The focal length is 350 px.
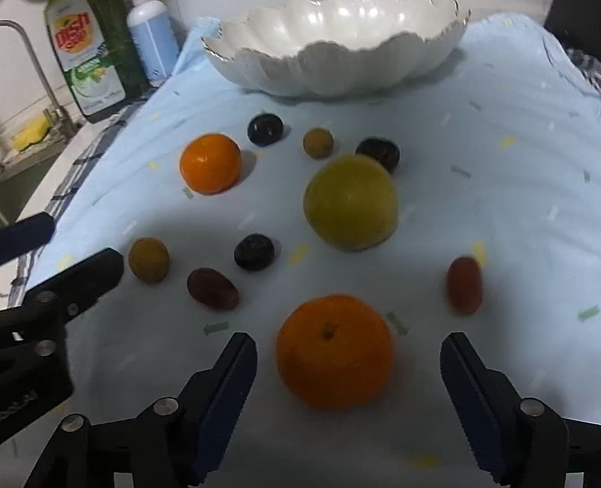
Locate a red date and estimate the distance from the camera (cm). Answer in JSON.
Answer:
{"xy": [463, 285], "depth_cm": 14.6}

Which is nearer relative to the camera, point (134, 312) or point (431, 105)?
point (134, 312)

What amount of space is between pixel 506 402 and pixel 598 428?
2.9 cm

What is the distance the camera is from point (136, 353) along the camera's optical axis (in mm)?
165

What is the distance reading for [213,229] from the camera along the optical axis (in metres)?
0.217

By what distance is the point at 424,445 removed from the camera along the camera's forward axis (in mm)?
111

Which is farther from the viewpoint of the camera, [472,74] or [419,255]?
[472,74]

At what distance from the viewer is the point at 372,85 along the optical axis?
0.269 meters

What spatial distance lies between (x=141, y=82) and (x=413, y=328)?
1.614 ft

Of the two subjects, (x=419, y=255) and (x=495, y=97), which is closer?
(x=419, y=255)

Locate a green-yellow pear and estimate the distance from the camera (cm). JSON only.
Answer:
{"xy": [351, 201], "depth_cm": 15.7}

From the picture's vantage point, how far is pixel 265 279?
0.183 metres

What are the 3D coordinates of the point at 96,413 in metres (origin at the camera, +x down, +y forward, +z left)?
(0.087, 0.143, 0.110)

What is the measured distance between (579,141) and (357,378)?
25.7cm

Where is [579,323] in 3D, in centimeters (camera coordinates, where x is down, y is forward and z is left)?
(3.9, 12.4, -13.2)

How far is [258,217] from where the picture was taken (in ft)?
0.704

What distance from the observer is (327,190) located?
16.2 cm

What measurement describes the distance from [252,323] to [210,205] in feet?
0.330

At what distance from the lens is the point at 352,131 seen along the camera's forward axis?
0.847ft
